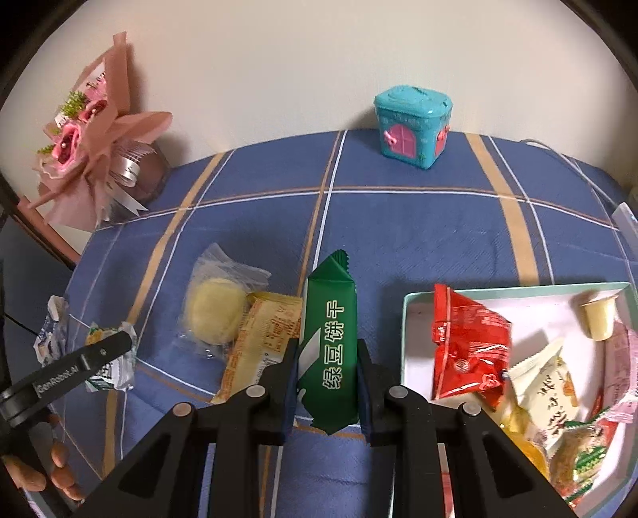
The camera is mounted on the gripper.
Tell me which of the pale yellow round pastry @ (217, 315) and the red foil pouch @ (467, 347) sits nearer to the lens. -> The red foil pouch.
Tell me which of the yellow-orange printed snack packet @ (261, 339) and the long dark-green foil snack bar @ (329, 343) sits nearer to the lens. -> The long dark-green foil snack bar.
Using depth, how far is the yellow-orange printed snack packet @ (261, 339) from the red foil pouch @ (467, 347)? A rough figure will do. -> 0.13 metres.
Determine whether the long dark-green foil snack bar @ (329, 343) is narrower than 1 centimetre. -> No.
